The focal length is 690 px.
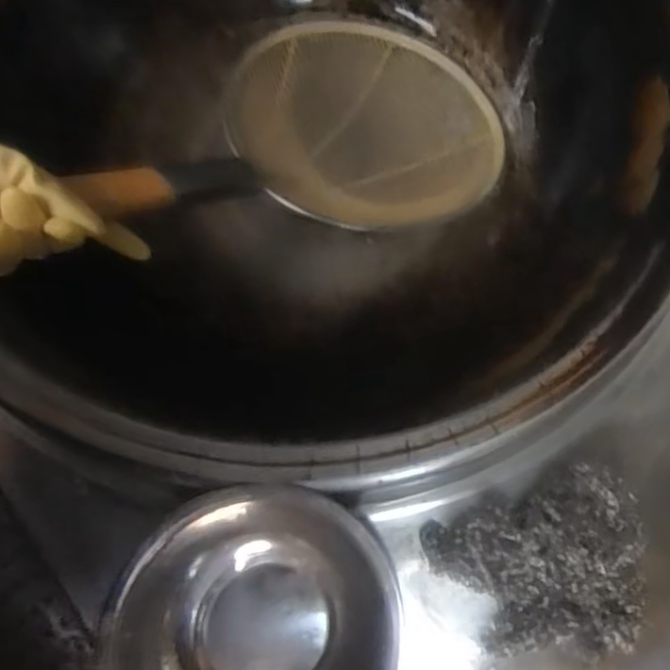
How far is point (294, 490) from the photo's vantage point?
499 mm

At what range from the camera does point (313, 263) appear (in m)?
0.753

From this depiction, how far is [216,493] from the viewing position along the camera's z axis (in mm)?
502

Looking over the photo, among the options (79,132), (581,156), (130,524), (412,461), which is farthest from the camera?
(79,132)

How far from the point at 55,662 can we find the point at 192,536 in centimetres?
13.7

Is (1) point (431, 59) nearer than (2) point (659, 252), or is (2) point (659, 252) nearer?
(2) point (659, 252)

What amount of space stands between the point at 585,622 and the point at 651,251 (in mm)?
296

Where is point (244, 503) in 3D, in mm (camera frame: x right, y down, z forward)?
(-58, 116, 504)

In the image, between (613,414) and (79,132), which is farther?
(79,132)

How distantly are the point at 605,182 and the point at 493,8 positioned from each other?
0.286 meters

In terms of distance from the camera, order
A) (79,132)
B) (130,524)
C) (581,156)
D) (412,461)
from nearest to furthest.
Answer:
(412,461)
(130,524)
(581,156)
(79,132)

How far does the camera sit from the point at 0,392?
0.532 m

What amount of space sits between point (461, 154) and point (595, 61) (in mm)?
172

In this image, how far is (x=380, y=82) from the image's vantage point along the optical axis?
791 mm

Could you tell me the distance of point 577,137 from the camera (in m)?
0.695

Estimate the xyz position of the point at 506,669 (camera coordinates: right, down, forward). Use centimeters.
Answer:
(13.0, 24.8, 51.1)

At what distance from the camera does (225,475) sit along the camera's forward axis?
498 mm

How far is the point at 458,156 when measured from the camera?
0.762 m

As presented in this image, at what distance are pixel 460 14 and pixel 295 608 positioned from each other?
2.201ft

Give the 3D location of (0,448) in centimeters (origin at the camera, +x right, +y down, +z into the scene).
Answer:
(-25.7, 8.8, 60.3)

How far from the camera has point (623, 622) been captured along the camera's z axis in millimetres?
481

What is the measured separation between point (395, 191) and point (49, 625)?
1.644 ft

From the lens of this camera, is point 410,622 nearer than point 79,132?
Yes
